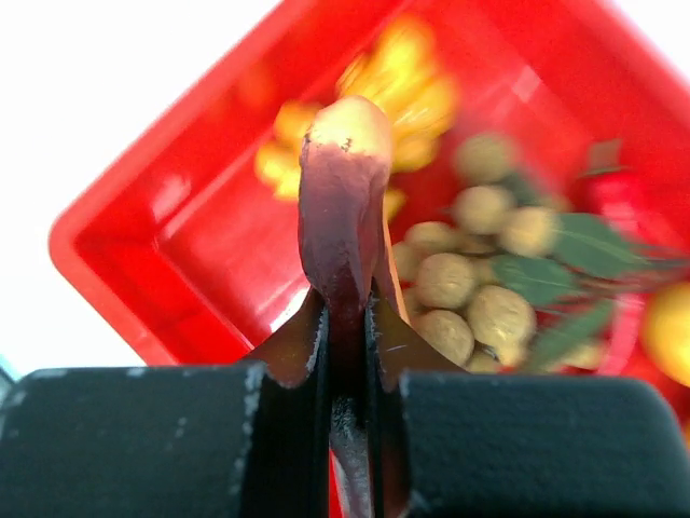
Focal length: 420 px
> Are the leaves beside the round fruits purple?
No, the leaves are green.
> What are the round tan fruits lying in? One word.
Tray
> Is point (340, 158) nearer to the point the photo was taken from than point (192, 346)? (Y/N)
Y
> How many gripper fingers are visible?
There are two gripper fingers visible.
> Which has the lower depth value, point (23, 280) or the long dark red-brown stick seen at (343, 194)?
the long dark red-brown stick seen at (343, 194)
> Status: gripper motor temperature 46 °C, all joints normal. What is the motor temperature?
46 °C
